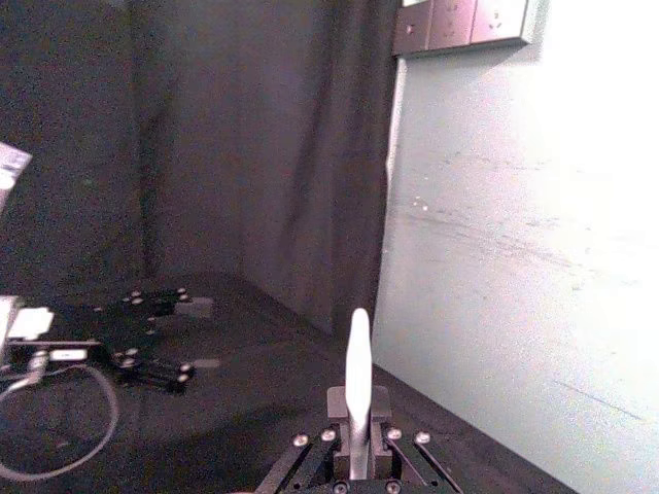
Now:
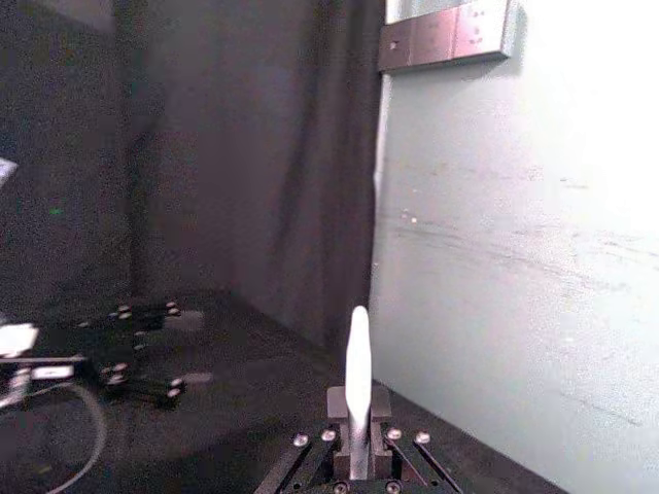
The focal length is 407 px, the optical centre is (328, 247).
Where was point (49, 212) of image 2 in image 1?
[64, 195]
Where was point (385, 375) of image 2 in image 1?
[390, 363]
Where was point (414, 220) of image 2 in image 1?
[425, 208]
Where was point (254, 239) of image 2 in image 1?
[264, 224]
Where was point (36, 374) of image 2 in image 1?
[53, 356]
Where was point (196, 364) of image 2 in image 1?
[205, 348]
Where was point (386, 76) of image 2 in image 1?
[401, 60]
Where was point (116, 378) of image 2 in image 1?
[129, 362]
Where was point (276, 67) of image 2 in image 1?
[289, 50]
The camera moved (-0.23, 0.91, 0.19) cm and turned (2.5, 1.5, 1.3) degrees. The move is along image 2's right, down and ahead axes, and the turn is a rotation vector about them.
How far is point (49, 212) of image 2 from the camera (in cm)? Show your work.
In image 1: (64, 195)
Lens distortion: small
Without the rotation = (64, 195) rotated by (-2.5, -1.5, -1.3) degrees = (49, 218)
Shift in y = 218 - 212 = 6 px, too small to triangulate
Depth by eye ≈ 64.8 cm
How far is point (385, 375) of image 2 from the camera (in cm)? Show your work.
In image 1: (390, 363)
Lens distortion: small
Without the rotation = (390, 363) rotated by (-2.5, -1.5, -1.3) degrees = (383, 381)
Shift in y = 381 - 375 = 6 px, too small to triangulate
Depth by eye ≈ 91.8 cm
